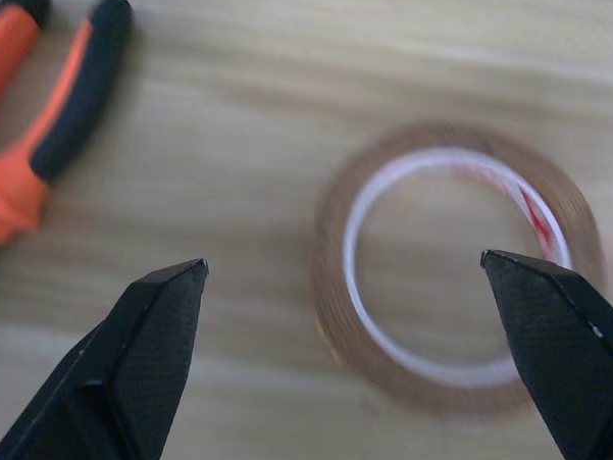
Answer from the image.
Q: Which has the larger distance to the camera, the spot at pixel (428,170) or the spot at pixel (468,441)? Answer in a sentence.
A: It would be the spot at pixel (428,170).
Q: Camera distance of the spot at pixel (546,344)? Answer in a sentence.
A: The depth is 7.6 cm.
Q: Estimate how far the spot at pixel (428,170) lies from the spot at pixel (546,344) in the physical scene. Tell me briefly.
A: Estimated: 9.8 cm.
